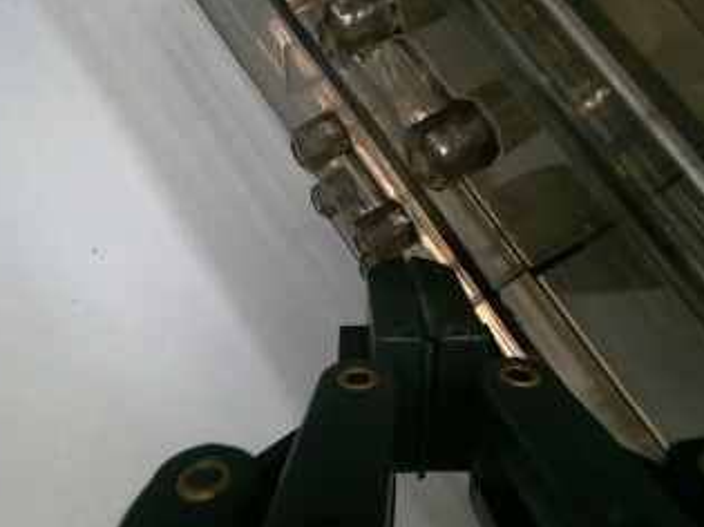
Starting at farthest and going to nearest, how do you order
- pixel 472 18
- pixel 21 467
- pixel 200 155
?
pixel 200 155
pixel 21 467
pixel 472 18

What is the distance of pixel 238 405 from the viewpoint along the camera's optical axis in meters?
0.144

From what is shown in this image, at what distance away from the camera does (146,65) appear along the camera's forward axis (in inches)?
6.69

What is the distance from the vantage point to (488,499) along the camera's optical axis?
7.0cm

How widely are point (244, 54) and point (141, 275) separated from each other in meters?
0.080

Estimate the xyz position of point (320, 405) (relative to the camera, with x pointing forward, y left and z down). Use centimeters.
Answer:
(6.5, 0.4, 1.9)

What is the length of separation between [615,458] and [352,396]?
0.108 ft

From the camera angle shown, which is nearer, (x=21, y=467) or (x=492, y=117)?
(x=492, y=117)

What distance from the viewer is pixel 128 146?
162mm

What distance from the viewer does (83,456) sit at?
0.138 metres

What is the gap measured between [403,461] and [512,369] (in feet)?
0.080

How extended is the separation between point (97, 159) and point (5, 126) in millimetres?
32

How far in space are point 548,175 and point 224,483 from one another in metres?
0.058

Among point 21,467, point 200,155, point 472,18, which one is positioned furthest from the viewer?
point 200,155

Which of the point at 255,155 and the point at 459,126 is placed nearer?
the point at 459,126

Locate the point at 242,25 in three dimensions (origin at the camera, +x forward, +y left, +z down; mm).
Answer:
(148, 33, -72)

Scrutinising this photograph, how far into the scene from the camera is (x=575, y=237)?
0.235 ft

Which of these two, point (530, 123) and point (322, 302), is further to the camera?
point (322, 302)

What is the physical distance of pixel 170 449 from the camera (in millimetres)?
140

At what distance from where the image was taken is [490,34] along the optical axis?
2.41 inches

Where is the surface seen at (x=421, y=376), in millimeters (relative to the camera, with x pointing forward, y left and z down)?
(77, -11, 18)

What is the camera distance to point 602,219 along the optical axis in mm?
65

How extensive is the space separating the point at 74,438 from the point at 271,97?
119 mm
